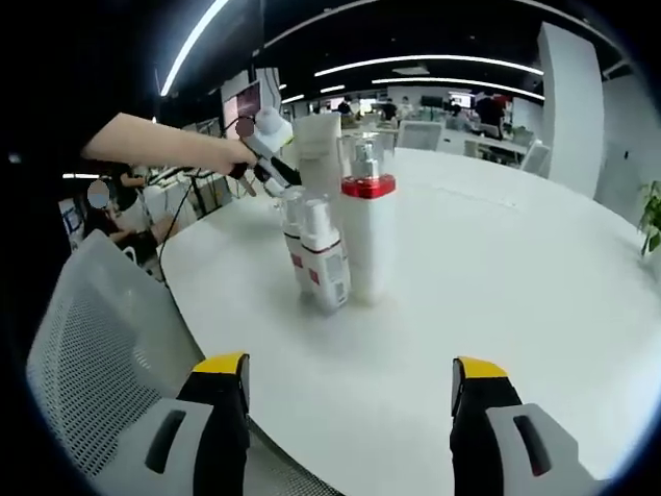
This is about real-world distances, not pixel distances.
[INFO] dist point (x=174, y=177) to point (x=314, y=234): 186.6 cm.
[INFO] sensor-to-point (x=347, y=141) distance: 15.8 cm.
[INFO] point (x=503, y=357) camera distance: 13.9 cm.
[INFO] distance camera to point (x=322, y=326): 21.4 cm.
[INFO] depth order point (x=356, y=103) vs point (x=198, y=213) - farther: Point (x=356, y=103).
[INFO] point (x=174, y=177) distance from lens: 140.4 cm.
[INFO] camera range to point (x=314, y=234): 17.7 cm.
